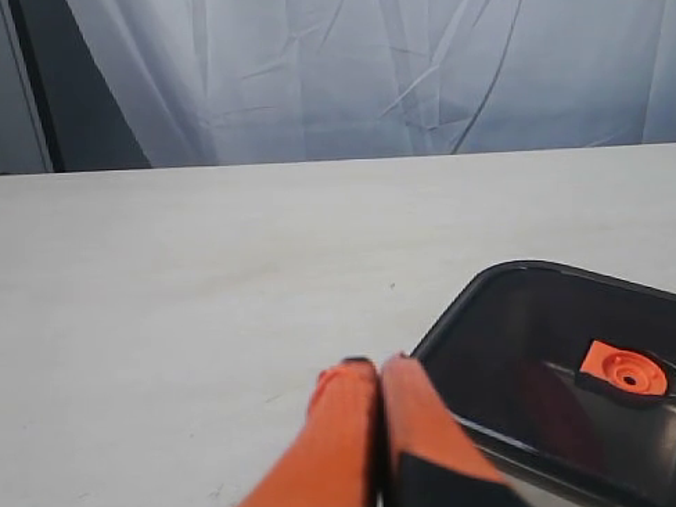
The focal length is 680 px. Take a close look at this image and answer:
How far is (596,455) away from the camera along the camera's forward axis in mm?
273

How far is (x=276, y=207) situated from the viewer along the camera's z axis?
61.2 cm

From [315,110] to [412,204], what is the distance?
8.44 inches

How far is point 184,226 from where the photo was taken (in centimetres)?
58.7

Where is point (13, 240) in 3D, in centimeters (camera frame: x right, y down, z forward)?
(-26.5, -1.1, 57.6)

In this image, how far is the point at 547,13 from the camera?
0.721 m

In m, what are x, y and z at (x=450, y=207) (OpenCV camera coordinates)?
(0.101, -0.041, 0.603)

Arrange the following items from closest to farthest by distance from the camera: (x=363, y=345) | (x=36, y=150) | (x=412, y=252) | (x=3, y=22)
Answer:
(x=363, y=345), (x=412, y=252), (x=3, y=22), (x=36, y=150)

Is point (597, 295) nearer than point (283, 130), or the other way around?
point (597, 295)

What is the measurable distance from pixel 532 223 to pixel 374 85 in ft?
0.903

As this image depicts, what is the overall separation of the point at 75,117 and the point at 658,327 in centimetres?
91.1

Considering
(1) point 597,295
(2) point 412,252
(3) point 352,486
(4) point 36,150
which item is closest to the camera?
(3) point 352,486

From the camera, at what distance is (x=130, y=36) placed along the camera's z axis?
743 millimetres

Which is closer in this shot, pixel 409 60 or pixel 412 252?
pixel 412 252

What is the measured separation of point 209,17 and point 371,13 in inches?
6.70

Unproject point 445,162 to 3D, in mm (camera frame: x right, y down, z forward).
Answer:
(109, -92, 685)

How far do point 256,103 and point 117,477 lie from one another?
1.598ft

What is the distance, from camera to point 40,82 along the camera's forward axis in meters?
1.007

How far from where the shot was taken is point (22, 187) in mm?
661

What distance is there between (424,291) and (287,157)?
1.152ft

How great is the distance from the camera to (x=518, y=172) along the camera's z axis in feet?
2.168

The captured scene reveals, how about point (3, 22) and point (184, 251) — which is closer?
point (184, 251)

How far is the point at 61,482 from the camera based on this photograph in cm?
36.2
